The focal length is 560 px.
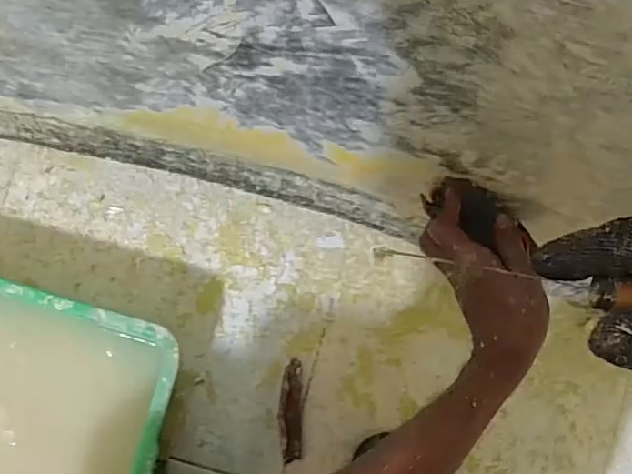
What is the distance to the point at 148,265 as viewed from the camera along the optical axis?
1.904 feet

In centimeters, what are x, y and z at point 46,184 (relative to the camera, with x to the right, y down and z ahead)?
(-30.3, -7.2, 58.8)

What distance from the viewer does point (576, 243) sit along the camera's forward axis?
0.714 ft

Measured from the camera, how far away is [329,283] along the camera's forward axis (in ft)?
1.965

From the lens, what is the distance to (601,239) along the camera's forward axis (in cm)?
20.8

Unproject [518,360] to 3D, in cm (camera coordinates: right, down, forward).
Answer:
(14.2, 7.9, 36.2)

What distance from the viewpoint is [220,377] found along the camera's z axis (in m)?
0.567

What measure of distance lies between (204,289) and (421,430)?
1.006 feet

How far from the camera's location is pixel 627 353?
192 millimetres

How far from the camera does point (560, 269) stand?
22.4cm

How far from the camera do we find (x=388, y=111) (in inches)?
13.89

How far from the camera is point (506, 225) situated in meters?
0.416

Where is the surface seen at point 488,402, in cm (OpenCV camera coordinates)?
(12.0, 10.8, 35.8)

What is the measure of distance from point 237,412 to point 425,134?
13.88 inches

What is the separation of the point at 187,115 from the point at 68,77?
10.4 centimetres
